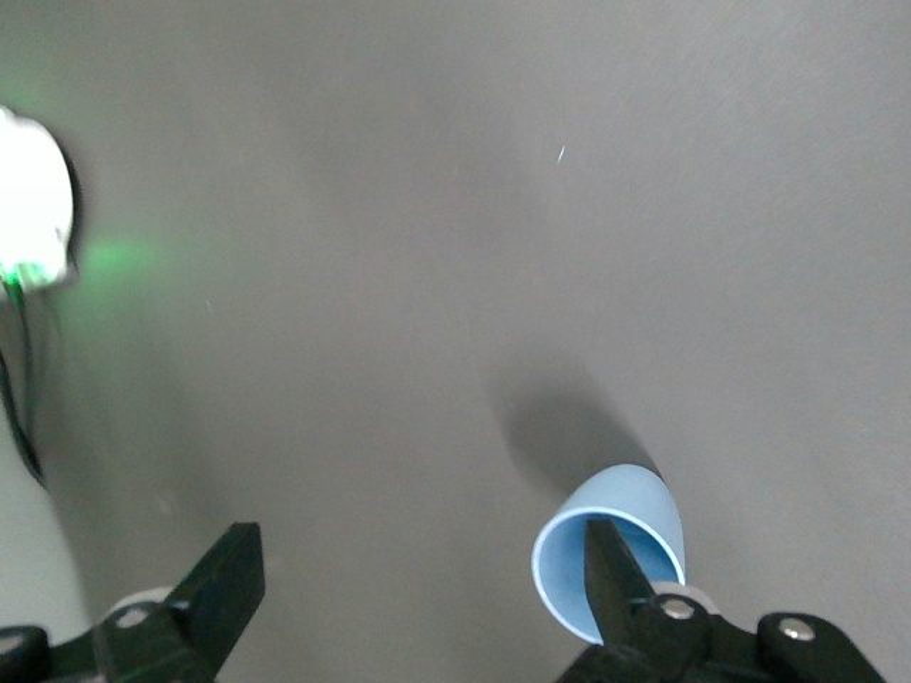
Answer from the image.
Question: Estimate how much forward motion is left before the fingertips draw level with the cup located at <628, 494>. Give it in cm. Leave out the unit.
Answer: 12.5

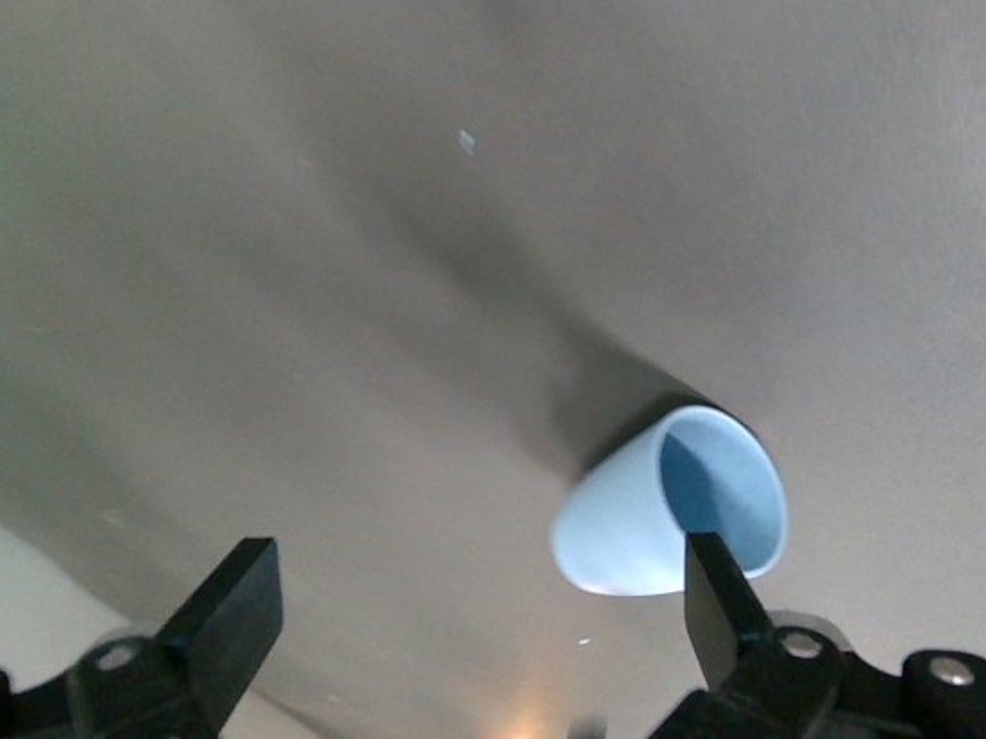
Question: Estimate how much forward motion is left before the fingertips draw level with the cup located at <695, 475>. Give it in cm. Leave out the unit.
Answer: 17.9

